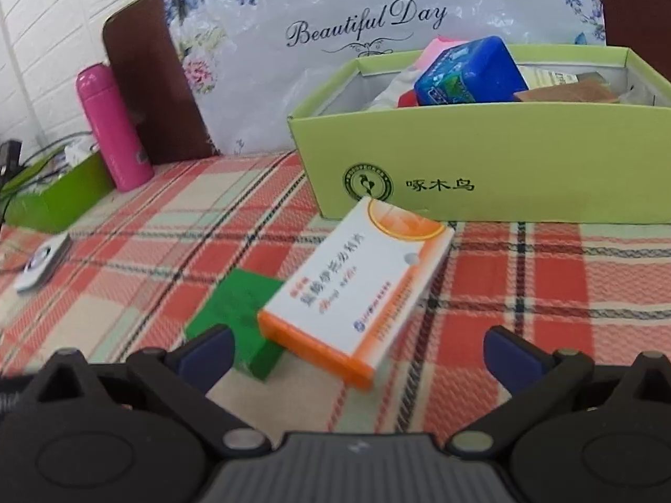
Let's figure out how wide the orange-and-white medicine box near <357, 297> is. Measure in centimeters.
Something like 6.5 centimeters.
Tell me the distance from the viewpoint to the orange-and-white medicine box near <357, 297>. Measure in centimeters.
Around 19.9 centimeters.
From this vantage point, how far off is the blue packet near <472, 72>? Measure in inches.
The blue packet near <472, 72> sits about 8.7 inches away.
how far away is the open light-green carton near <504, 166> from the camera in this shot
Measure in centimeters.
23.0 centimeters or so.
